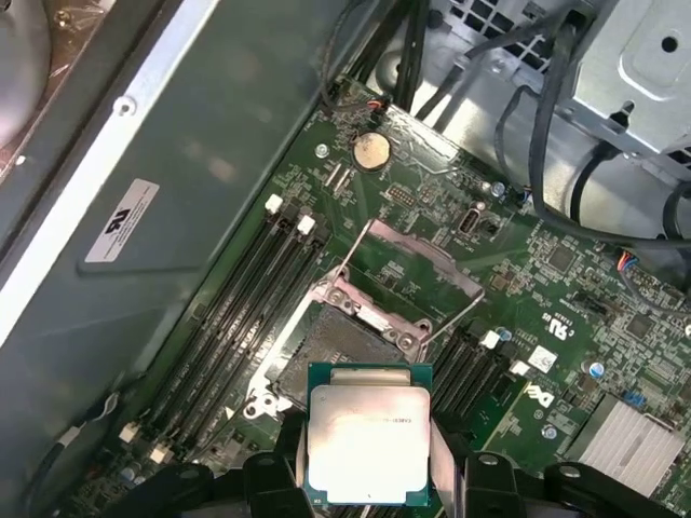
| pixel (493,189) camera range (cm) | 24.1 |
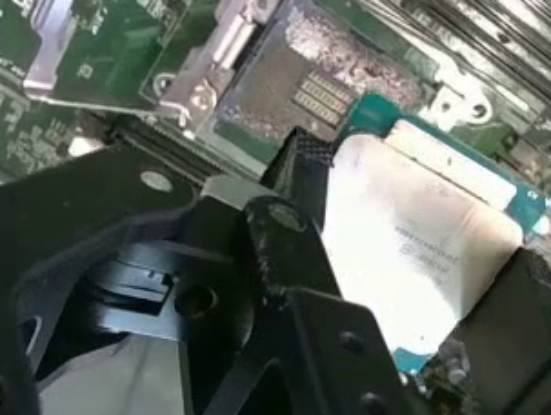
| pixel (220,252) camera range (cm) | 11.1 |
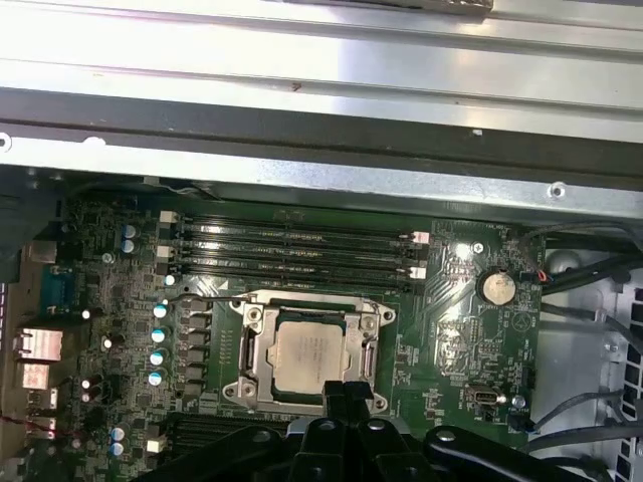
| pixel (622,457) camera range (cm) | 25.5 |
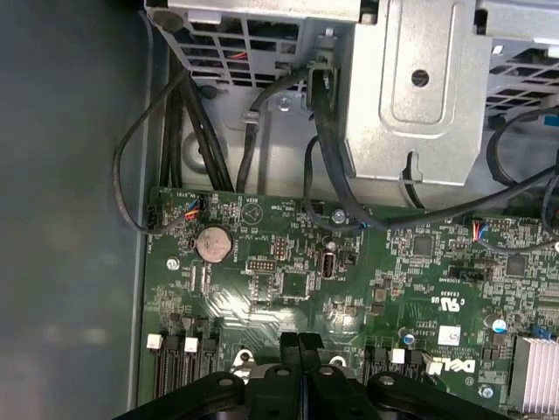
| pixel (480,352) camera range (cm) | 21.2 |
